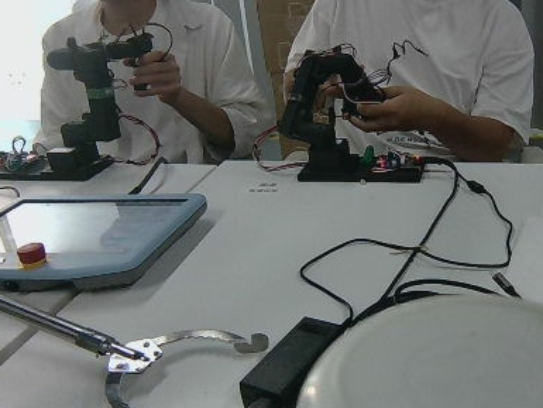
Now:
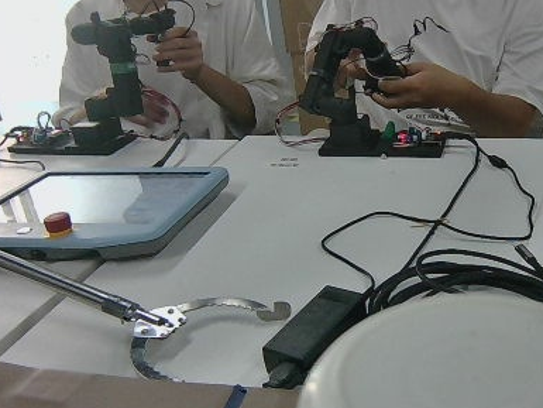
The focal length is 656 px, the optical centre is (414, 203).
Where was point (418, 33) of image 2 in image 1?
[397, 56]
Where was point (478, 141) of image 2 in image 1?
[457, 166]
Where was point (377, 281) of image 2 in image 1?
[355, 312]
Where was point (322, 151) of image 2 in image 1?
[301, 176]
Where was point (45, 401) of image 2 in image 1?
out of view
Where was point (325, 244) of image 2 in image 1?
[303, 273]
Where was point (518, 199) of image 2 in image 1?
[496, 225]
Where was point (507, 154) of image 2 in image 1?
[485, 179]
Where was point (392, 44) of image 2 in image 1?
[371, 67]
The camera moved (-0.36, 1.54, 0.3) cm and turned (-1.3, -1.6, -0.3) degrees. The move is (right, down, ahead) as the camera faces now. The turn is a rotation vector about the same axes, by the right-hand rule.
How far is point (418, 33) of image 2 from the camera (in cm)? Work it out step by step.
In image 1: (397, 56)
Lens distortion: small
Without the rotation = (397, 56) rotated by (1.3, 1.6, 0.3) degrees = (416, 40)
Disparity in y = 40 − 33 = 7 px, too small to triangulate
Depth ≈ 139.2 cm
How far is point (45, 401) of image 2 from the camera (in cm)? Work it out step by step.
In image 1: out of view, so can't triangulate
Depth ≈ 45.3 cm
